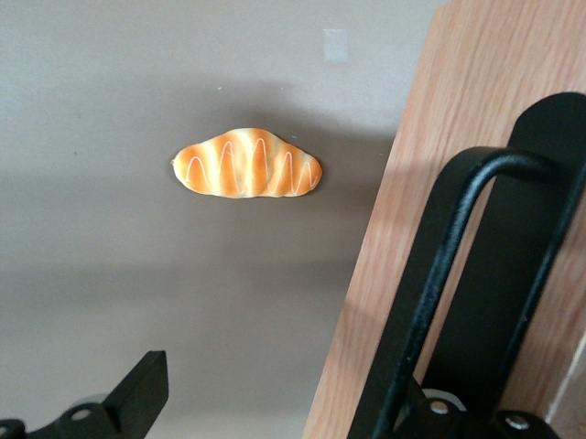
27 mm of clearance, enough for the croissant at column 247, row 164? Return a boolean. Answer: False
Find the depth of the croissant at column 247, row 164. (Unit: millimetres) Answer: 297 mm
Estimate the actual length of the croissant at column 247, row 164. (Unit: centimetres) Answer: 13.1 cm
